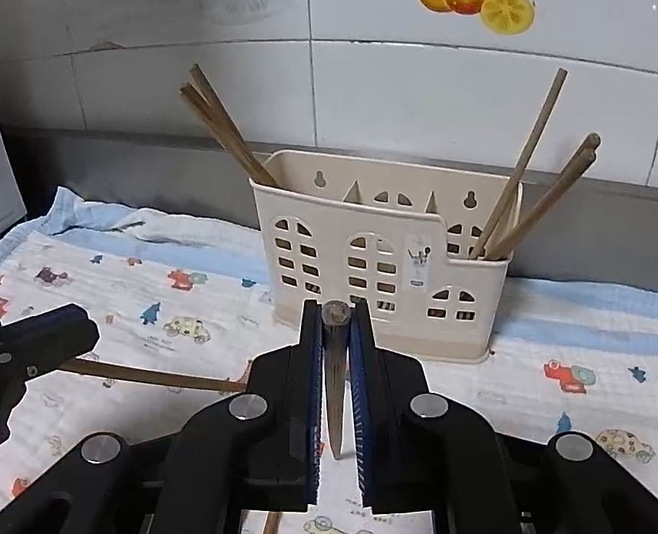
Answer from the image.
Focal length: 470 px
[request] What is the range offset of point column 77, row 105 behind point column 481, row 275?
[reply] 21.3 cm farther.
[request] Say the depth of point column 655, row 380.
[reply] It's roughly 33.2 cm from the lens.
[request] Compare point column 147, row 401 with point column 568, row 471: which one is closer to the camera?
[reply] Looks like point column 568, row 471.
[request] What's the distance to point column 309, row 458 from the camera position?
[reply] 7.5 cm, roughly.
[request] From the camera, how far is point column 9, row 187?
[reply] Depth: 54.4 cm.
